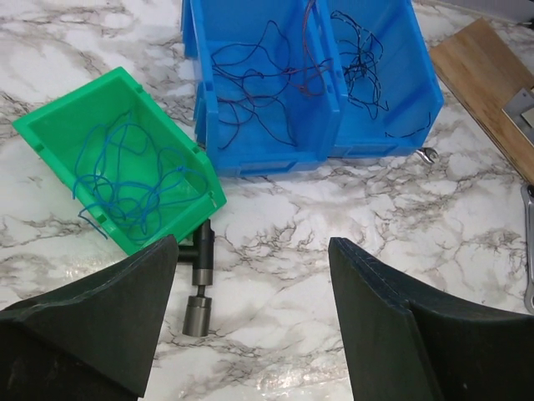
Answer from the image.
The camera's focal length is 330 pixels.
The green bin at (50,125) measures 119 mm across.
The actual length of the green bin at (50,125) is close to 182 mm.
